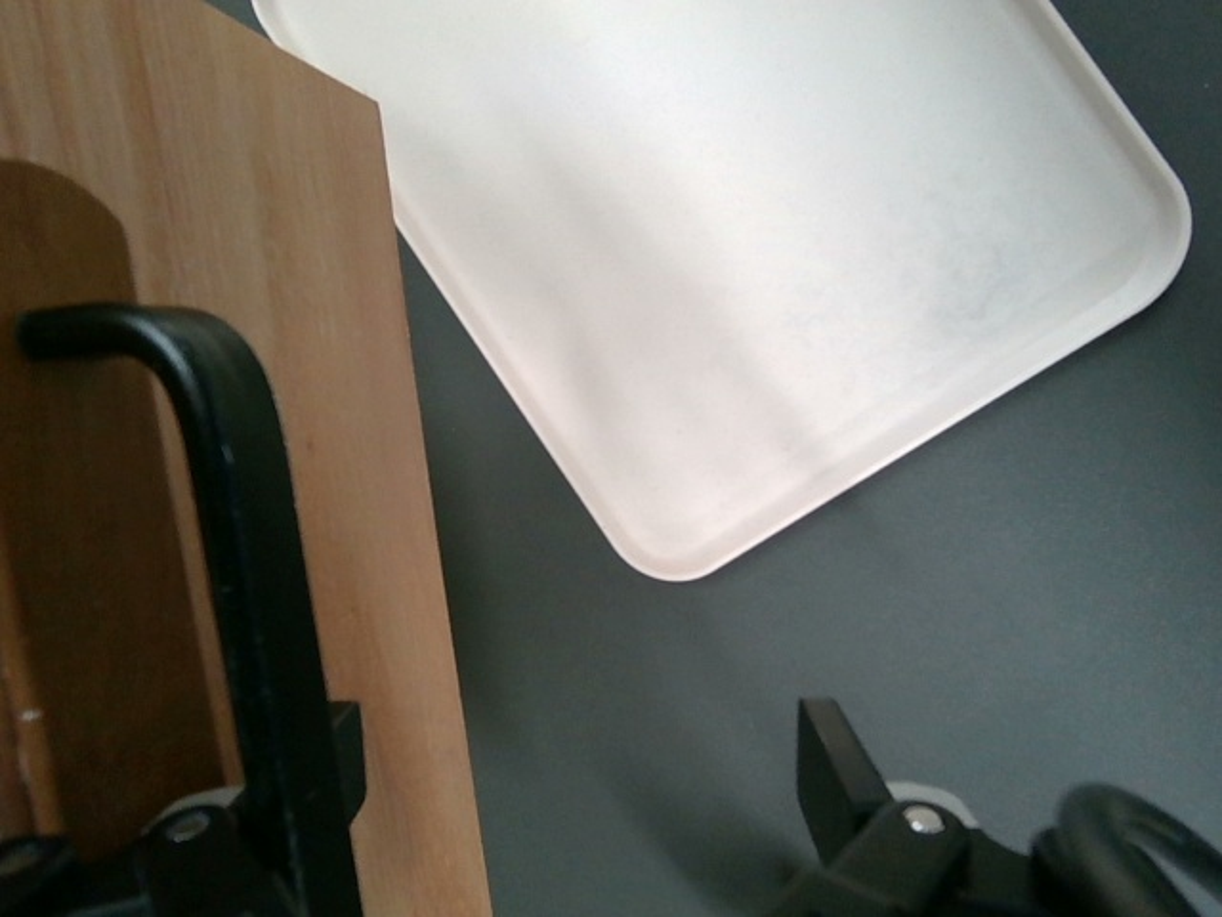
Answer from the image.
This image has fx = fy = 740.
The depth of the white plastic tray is 32.5 cm.
